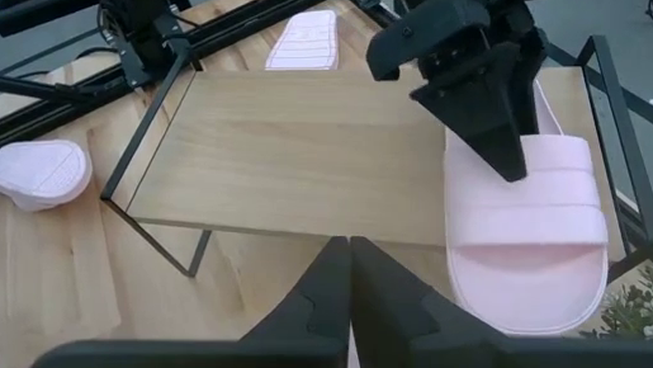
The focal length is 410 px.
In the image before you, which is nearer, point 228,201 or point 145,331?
point 228,201

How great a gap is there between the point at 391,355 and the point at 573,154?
24.4cm

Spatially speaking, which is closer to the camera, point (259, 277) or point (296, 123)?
point (296, 123)

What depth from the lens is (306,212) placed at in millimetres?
346

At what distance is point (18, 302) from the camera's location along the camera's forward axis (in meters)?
0.51

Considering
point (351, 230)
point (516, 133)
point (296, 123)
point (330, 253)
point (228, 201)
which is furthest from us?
point (296, 123)

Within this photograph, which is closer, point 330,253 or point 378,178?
point 330,253

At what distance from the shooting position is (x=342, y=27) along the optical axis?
712 millimetres

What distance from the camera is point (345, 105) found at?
0.41 meters

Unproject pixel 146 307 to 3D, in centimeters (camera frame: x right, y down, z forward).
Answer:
(-21.2, 14.5, 47.7)

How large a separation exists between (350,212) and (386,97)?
0.13 metres

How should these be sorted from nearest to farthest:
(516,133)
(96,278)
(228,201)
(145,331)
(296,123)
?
(516,133)
(228,201)
(296,123)
(145,331)
(96,278)

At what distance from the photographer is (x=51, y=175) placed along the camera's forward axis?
1.772ft

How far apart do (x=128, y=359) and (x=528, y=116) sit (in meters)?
0.29

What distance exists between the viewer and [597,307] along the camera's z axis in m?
0.25

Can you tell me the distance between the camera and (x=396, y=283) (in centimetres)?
7.8

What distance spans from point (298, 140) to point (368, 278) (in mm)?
319

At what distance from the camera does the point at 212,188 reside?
0.38 meters

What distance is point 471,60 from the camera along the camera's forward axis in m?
0.23

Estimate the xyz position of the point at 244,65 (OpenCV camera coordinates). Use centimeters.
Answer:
(-14.3, -20.5, 70.6)

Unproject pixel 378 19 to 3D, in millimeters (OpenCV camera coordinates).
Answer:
(88, -280, 699)

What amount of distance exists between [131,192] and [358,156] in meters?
0.22

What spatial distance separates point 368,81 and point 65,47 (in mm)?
2545
